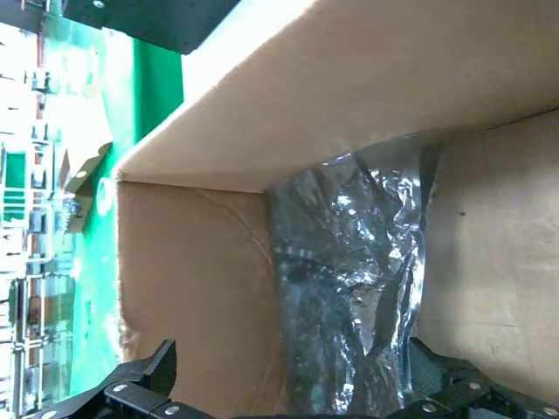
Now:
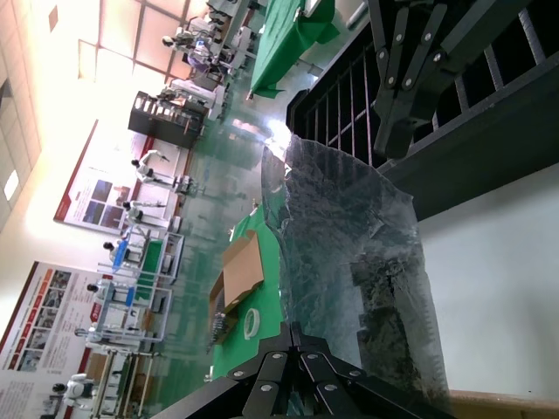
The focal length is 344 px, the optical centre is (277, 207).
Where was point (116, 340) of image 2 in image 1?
out of view
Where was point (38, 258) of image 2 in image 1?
out of view
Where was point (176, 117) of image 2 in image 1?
out of view
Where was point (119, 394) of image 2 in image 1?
[12, 321]
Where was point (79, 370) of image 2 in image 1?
out of view
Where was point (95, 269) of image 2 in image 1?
out of view
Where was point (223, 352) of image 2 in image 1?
[84, 240]
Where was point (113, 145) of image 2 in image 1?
out of view
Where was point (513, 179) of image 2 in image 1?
out of view
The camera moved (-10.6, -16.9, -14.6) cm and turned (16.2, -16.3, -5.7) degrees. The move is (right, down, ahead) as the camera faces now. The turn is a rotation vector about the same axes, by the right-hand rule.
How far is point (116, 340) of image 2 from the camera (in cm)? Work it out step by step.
Same point in image 1: out of view, so can't triangulate
Depth ~ 589.1 cm
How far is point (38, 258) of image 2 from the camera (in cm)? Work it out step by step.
Same point in image 1: out of view, so can't triangulate
Depth ~ 649.9 cm
